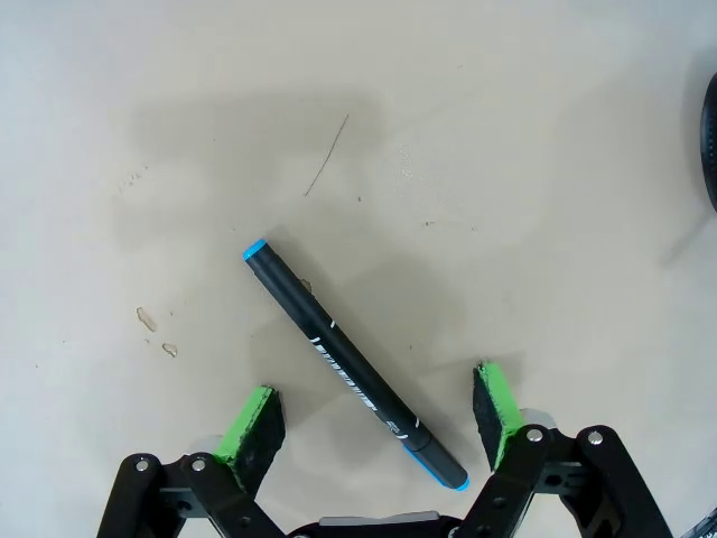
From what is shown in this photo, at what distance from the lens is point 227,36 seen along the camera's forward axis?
10.7 cm

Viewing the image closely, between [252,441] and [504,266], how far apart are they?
0.100 m

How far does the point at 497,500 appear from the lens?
0.075 m

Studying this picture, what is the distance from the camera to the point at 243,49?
109mm

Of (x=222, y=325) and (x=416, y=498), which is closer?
(x=222, y=325)

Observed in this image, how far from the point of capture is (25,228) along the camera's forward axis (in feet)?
0.389

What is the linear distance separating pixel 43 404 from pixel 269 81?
172 mm

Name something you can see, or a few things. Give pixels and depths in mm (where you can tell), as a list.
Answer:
- holder (710,140)
- pen (353,378): 134 mm

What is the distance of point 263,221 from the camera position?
0.412 ft

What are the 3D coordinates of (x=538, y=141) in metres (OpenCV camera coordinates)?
(0.061, -0.045, 0.122)

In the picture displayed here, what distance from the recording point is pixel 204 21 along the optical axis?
0.343ft

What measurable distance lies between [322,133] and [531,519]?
21.6 centimetres

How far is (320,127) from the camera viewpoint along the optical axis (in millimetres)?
118

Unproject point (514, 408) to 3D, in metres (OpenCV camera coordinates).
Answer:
(0.047, 0.040, 0.111)

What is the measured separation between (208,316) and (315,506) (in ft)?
0.333

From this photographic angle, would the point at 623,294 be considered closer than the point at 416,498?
Yes

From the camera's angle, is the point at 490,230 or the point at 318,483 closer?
the point at 490,230

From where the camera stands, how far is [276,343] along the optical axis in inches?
5.44
